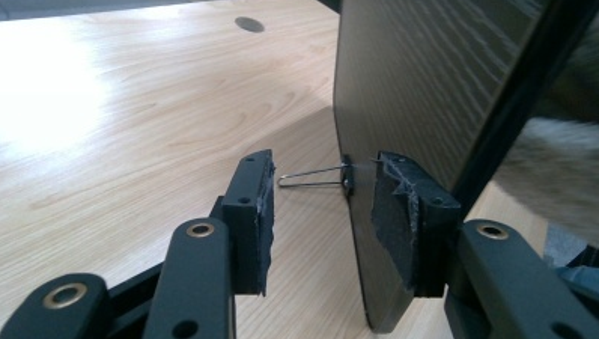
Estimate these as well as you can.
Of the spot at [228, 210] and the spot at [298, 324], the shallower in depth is the spot at [228, 210].
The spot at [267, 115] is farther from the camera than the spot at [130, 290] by 0.318 metres.
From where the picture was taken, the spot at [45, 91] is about 0.303 metres away.
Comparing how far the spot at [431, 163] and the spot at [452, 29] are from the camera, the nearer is the spot at [452, 29].
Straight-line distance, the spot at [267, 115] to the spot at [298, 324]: 0.235 metres.
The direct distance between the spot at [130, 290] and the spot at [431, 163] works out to 0.118 metres.
